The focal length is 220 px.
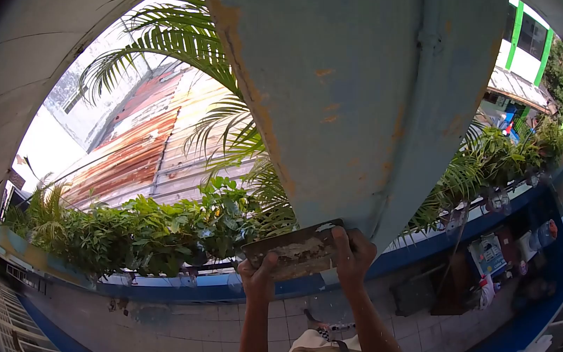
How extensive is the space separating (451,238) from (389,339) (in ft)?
4.598

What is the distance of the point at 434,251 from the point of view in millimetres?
1360

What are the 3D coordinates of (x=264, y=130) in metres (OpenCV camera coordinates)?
(-0.014, -0.037, 0.175)

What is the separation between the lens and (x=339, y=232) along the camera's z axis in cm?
35.1

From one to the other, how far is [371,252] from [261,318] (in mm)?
266

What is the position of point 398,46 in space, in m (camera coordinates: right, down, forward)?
(0.083, -0.096, 0.119)

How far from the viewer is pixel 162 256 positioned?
1125 mm

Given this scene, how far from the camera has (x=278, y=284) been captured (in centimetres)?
216.1

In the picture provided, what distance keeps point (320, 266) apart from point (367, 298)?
11.5 cm

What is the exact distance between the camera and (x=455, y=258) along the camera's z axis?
50.02 inches

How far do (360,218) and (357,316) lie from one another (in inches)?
7.90

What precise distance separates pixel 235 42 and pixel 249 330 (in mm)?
473

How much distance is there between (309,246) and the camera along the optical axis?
1.246 feet

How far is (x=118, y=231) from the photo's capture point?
3.661ft

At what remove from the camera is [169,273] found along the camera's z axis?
4.189 feet

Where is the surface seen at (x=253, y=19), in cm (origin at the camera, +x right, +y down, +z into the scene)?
(-1.7, -9.1, 10.1)

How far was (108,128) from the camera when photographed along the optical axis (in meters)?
5.646
